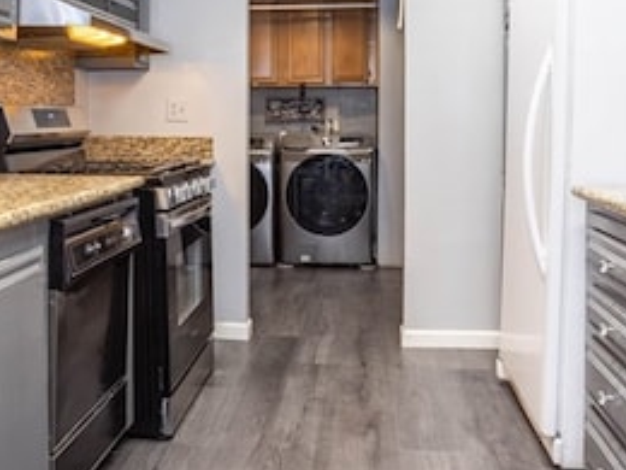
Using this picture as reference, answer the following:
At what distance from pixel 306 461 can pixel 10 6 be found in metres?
1.73

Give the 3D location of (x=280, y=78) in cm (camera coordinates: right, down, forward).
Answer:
(-26, -125, 564)

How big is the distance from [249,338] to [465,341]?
1084mm

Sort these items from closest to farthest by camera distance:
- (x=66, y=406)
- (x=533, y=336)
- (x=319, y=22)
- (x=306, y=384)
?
(x=66, y=406), (x=533, y=336), (x=306, y=384), (x=319, y=22)

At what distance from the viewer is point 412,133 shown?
3642 mm

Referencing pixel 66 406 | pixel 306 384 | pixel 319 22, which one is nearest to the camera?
pixel 66 406

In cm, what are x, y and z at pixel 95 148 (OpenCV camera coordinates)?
(-113, -45, 367)

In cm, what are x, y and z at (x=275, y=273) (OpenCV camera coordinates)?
(-28, 26, 539)

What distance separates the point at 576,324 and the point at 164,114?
2195 millimetres

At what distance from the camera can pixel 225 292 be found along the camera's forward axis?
3804 millimetres

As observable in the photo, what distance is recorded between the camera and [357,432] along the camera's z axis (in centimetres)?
276

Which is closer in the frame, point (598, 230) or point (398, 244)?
point (598, 230)

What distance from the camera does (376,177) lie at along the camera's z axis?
5.56m

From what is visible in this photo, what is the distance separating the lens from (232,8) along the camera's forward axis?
3553 millimetres

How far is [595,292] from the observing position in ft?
7.41

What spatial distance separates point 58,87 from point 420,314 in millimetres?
2083

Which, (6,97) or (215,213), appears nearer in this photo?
(6,97)

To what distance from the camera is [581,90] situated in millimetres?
2298

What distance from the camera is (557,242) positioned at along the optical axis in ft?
7.87

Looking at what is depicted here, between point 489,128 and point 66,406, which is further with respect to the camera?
point 489,128

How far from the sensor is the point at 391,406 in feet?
9.93

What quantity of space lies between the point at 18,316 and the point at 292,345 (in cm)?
217

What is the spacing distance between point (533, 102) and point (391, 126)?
2.99 m
